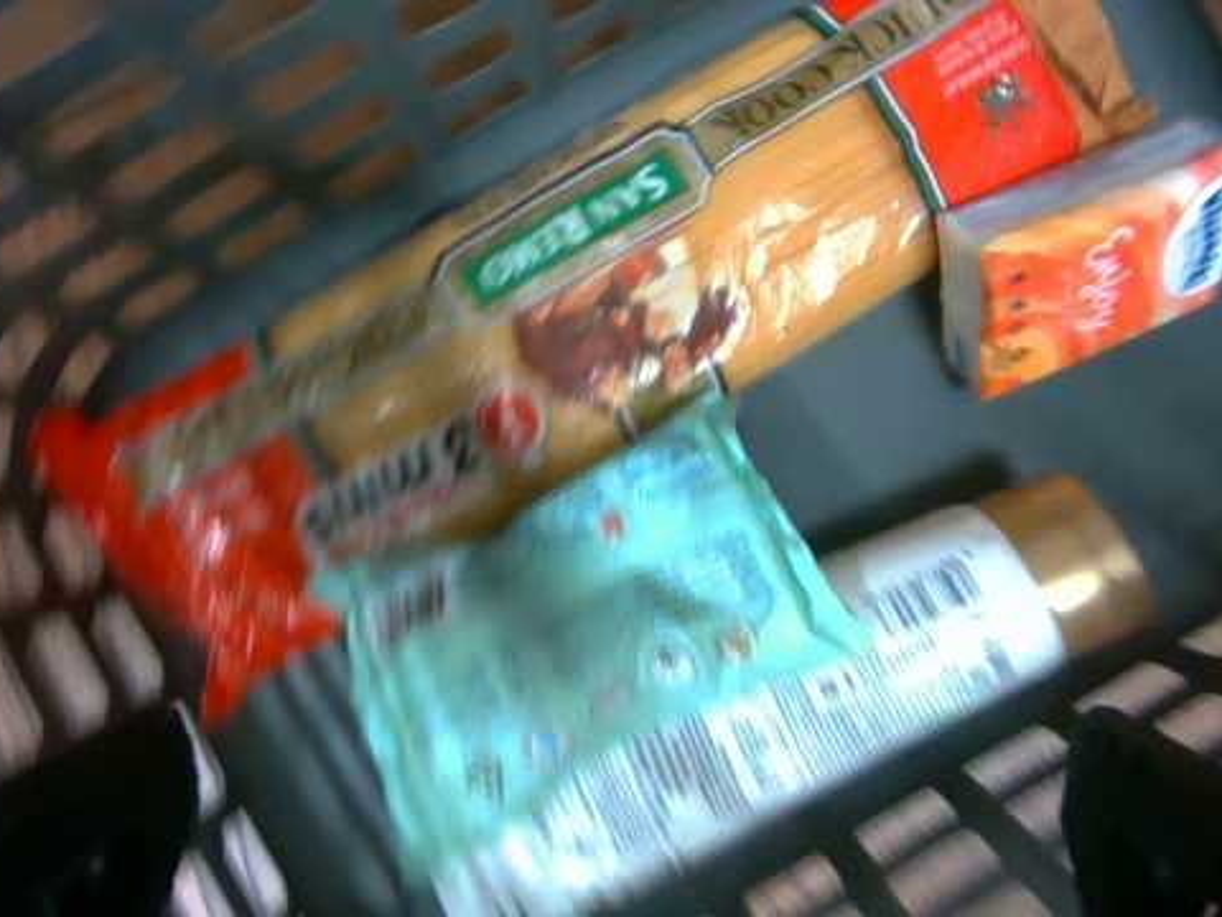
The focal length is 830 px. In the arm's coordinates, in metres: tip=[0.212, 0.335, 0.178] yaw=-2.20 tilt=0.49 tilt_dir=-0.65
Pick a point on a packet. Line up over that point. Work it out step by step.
Packet: pixel (548, 638)
Spot straight below the gripper: (607, 611)
Offset right in the picture ≈ -0.014 m
Offset up in the picture ≈ -0.006 m
Picture right, in the arm's axes = (cos(yaw), sin(yaw)) = (cos(-2.20), sin(-2.20)) = (-0.589, -0.808)
Picture up, in the arm's axes = (-sin(yaw), cos(yaw)) = (0.808, -0.589)
Move = offset right × picture right + offset up × picture up = -0.014 × (-0.589, -0.808) + (-0.006) × (0.808, -0.589) = (0.003, 0.015) m
Target = tip + move = (0.212, 0.335) + (0.003, 0.015) = (0.215, 0.350) m
Length of the move = √(0.003² + 0.015²) = 0.015 m
Lined up before the move (within 0.02 m)? 0.015 < 0.02, so yes
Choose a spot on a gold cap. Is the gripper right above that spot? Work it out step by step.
Gold cap: pixel (1062, 533)
Spot straight below the gripper: (607, 611)
Offset right in the picture ≈ 0.119 m
Offset up in the picture ≈ 0.021 m
Picture right, in the arm's axes = (cos(yaw), sin(yaw)) = (cos(-2.20), sin(-2.20)) = (-0.589, -0.808)
Picture up, in the arm's axes = (-sin(yaw), cos(yaw)) = (0.808, -0.589)
Move = offset right × picture right + offset up × picture up = 0.119 × (-0.589, -0.808) + 0.021 × (0.808, -0.589) = (-0.053, -0.109) m
Target = tip + move = (0.212, 0.335) + (-0.053, -0.109) = (0.159, 0.226) m
Length of the move = √((-0.053)² + (-0.109)²) = 0.121 m
Lined up (within 0.02 m)? 0.121 ≥ 0.02, so no
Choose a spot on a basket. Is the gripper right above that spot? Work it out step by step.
Basket: pixel (220, 141)
Spot straight below the gripper: (607, 611)
Offset right in the picture ≈ -0.087 m
Offset up in the picture ≈ 0.107 m
Picture right, in the arm's axes = (cos(yaw), sin(yaw)) = (cos(-2.20), sin(-2.20)) = (-0.589, -0.808)
Picture up, in the arm's axes = (-sin(yaw), cos(yaw)) = (0.808, -0.589)
Move = offset right × picture right + offset up × picture up = -0.087 × (-0.589, -0.808) + 0.107 × (0.808, -0.589) = (0.138, 0.007) m
Target = tip + move = (0.212, 0.335) + (0.138, 0.007) = (0.350, 0.342) m
Length of the move = √(0.138² + 0.007²) = 0.138 m
Lined up (within 0.02 m)? 0.138 ≥ 0.02, so no
